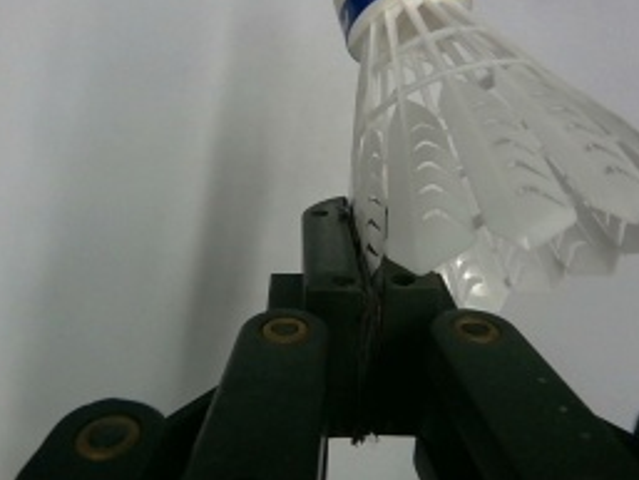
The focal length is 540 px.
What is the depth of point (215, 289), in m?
0.230
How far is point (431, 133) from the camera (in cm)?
8.7
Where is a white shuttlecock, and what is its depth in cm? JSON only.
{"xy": [515, 187], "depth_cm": 7.9}
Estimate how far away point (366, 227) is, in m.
0.098
